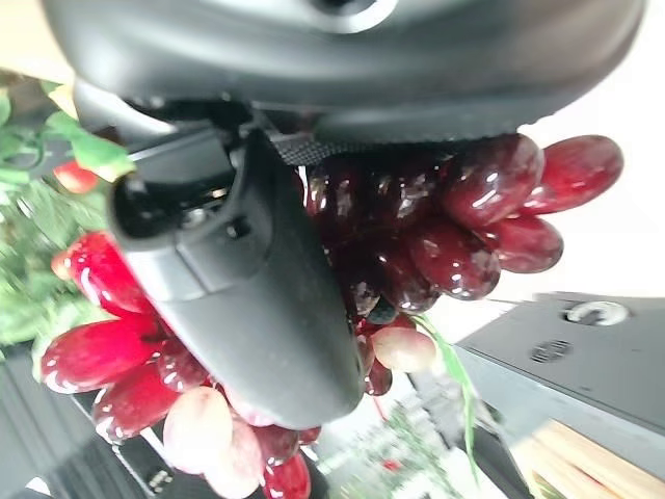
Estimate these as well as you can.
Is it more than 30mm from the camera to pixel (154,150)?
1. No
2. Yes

2

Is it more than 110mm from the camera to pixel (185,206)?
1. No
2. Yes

1

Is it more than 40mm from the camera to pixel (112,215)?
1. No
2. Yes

2

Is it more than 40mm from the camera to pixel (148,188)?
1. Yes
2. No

1

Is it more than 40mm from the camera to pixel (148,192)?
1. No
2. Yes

2

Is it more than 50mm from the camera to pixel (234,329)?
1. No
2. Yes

2

